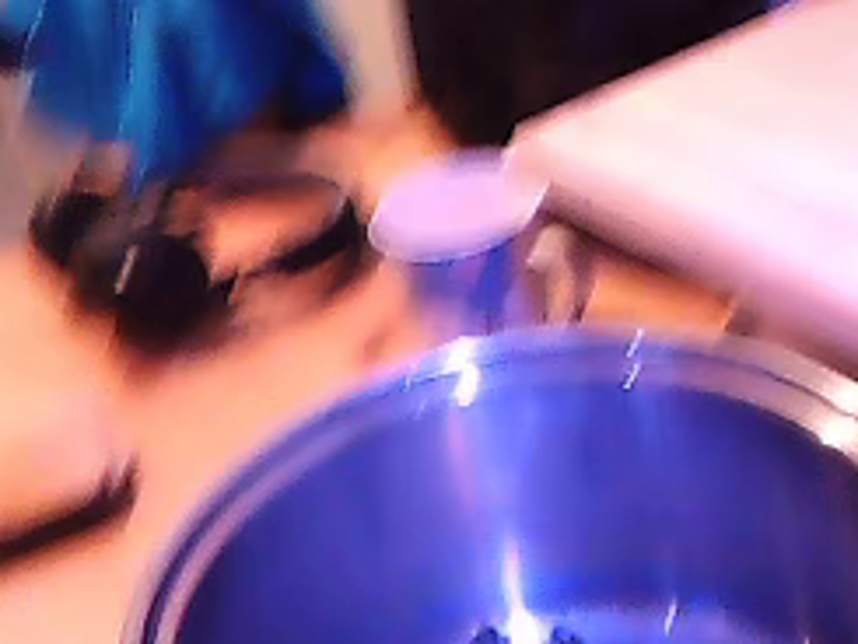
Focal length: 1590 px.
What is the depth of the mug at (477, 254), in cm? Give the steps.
True span ≈ 7.1 cm
Opposite edges: (412, 294), (538, 218)
Span in the image = sqrt((538 - 412)^2 + (294 - 218)^2) = 147 px
Distance from the camera = focal length * true span / span in the image = 1590 * 7.1 / 147 = 76.8 cm
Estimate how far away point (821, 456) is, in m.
0.511
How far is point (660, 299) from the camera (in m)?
0.789
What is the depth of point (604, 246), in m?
0.839
